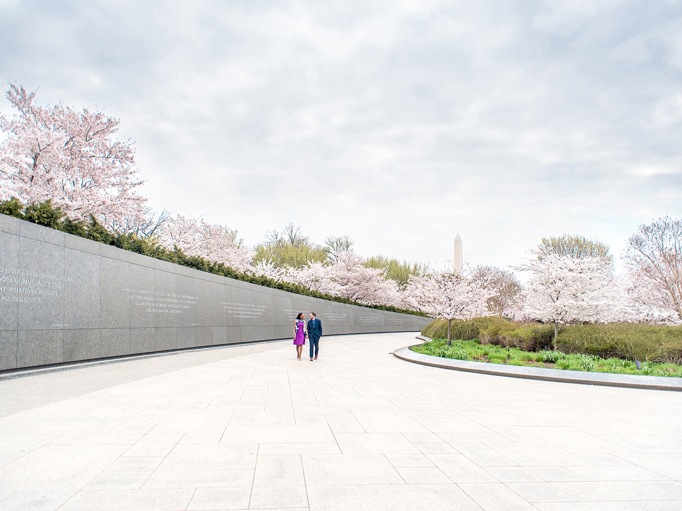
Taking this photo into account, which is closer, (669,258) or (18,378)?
(18,378)

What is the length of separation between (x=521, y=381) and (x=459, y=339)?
11796mm

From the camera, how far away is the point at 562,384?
10661 millimetres

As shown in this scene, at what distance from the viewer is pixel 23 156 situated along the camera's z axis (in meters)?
19.8

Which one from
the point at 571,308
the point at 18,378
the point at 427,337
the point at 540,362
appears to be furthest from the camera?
the point at 427,337

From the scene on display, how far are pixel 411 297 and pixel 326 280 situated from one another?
1750 centimetres

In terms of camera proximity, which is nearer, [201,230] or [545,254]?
[545,254]

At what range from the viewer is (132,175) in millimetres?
24505

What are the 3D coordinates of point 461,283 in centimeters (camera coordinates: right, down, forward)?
(560, 131, 2089)

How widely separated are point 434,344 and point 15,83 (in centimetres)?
2313

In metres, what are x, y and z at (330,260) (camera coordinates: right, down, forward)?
(-1.24, 0.56, 54.18)

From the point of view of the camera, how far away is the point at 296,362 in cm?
1400

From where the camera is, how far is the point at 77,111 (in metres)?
22.7

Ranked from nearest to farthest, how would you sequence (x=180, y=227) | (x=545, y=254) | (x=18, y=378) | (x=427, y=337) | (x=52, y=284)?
(x=18, y=378) → (x=52, y=284) → (x=545, y=254) → (x=427, y=337) → (x=180, y=227)

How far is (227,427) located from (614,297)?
1690 cm

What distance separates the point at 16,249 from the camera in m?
9.70

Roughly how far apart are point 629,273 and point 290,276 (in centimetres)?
2924

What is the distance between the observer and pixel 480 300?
21.3 meters

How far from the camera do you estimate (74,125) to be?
73.7 ft

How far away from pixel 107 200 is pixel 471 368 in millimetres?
18891

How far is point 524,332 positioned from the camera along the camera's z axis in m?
18.5

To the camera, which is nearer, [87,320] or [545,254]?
[87,320]

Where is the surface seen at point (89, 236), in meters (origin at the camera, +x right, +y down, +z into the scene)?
(-7.00, -0.53, 12.66)
